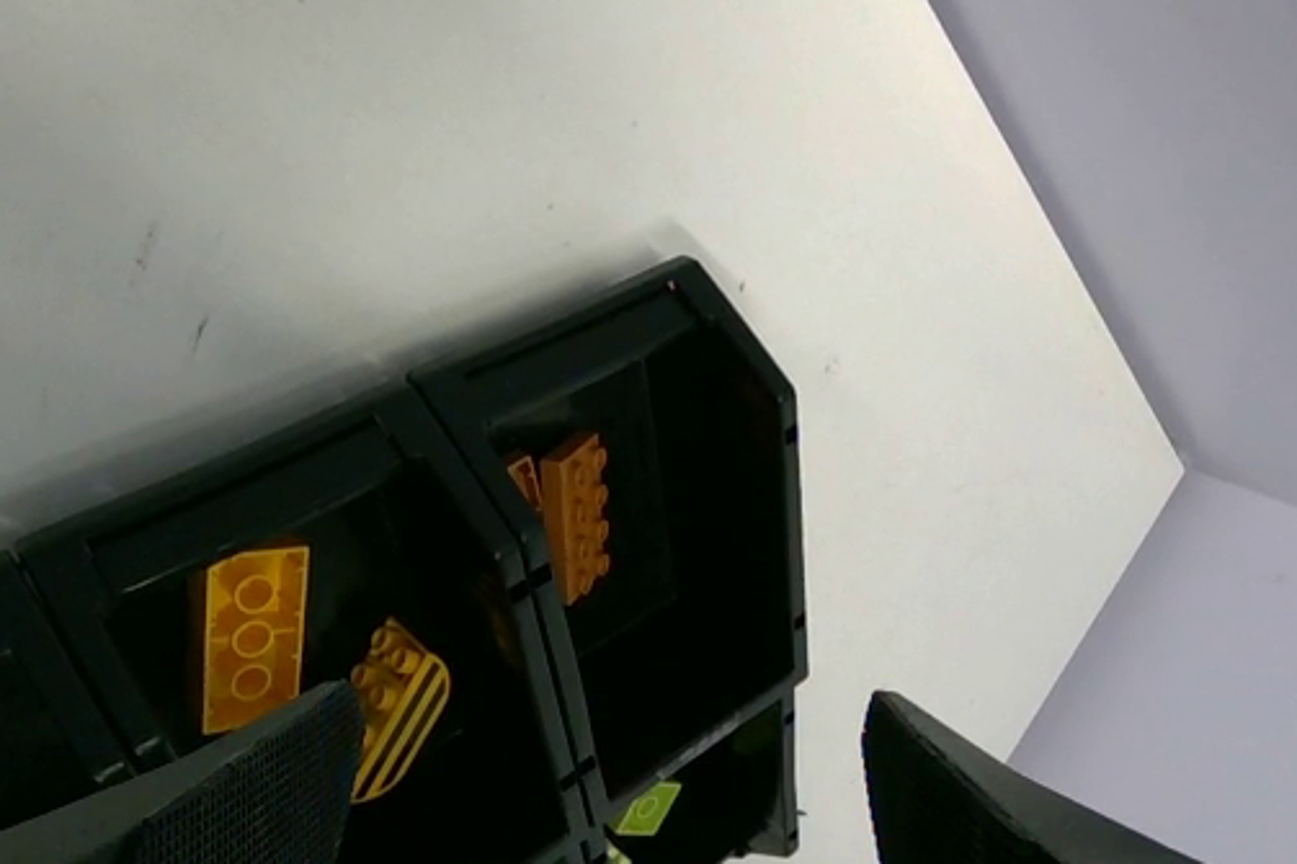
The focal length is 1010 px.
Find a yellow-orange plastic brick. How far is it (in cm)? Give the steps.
Location: (251, 594)
Edge pixels: (204, 640), (302, 640)
Span in the image = 302 - 204 = 98 px
Real span ≈ 3.1 cm
Depth = focal length · real span / span in the image = 1010 · 3.1 / 98 = 31.9 cm
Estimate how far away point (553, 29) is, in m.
0.326
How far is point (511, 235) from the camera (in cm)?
35.0
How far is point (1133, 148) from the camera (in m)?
0.470
